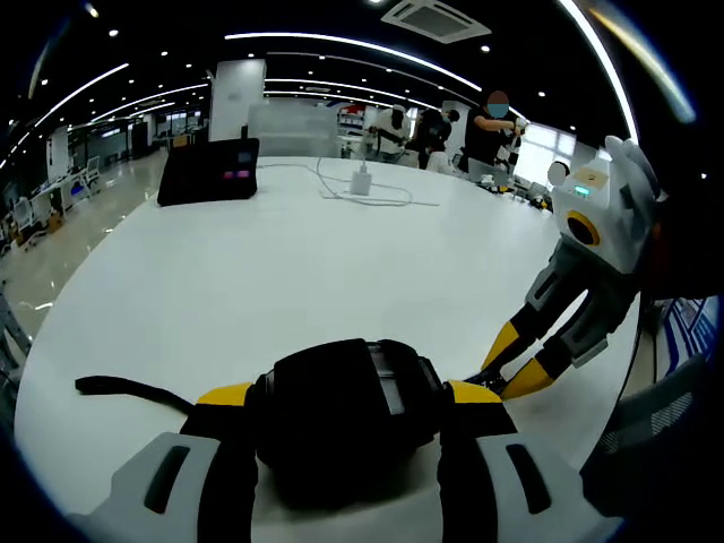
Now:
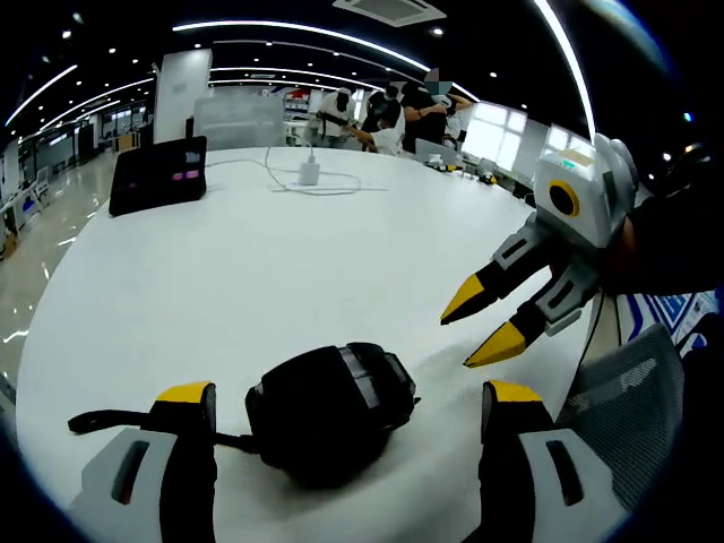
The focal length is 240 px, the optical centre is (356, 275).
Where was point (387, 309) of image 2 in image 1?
[428, 321]
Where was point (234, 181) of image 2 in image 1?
[286, 185]
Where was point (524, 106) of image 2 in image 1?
[573, 128]
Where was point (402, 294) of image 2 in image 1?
[445, 308]
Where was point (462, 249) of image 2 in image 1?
[510, 269]
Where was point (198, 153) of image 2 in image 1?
[250, 153]
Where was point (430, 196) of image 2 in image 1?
[481, 215]
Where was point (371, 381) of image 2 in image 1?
[397, 384]
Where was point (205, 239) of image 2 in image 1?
[250, 235]
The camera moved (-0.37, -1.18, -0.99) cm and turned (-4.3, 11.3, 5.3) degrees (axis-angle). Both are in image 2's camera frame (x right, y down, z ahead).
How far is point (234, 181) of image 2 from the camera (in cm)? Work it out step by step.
Match in image 1: (286, 185)
Lens distortion: too large to triangulate
Estimated depth ≈ 48.8 cm
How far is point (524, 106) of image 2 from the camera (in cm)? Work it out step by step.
Match in image 1: (573, 128)
Lens distortion: too large to triangulate
Estimated depth ≈ 341.1 cm
